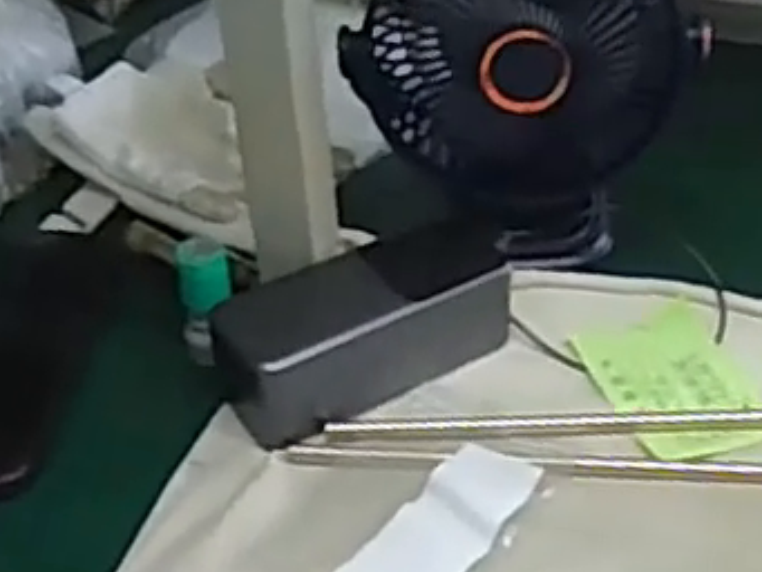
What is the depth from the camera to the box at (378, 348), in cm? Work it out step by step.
Edges: (223, 386), (508, 264)
Physical size across the view ≈ 13.9 cm
Size in the image = √((508 - 223)² + (386 - 264)²) = 310 px
Focal length ≈ 1300 px
Distance from the camera = focal length × physical size / size in the image = 1300 × 13.9 / 310 = 58.3 cm
